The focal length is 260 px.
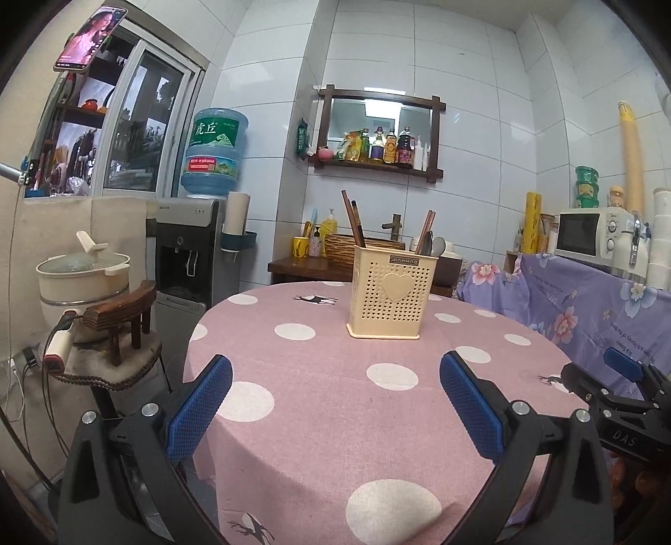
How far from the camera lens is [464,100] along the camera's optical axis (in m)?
1.208

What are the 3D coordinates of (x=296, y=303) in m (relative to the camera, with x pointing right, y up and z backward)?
(-0.094, -0.051, -0.602)

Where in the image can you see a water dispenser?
(189,247)

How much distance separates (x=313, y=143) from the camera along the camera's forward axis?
1406mm

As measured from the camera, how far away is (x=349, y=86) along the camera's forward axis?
4.285 feet

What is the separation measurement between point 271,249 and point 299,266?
163 millimetres

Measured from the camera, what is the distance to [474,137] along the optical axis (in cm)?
125.7

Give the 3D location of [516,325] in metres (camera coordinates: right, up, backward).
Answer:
(0.503, -0.122, -0.582)

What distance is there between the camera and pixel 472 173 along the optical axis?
131.2 centimetres

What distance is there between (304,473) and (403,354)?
27.5cm

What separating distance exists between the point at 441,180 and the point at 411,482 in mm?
1529

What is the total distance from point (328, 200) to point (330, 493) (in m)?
1.477

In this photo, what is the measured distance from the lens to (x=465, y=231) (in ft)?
4.571

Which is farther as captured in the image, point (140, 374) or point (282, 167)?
point (282, 167)

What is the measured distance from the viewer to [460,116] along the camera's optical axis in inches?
48.88

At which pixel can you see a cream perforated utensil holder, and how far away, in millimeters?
(392, 289), 430 millimeters

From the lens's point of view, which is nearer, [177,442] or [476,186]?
[177,442]

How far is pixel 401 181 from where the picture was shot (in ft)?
4.575

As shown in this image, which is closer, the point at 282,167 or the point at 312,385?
the point at 312,385

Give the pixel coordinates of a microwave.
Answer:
[591, 230]
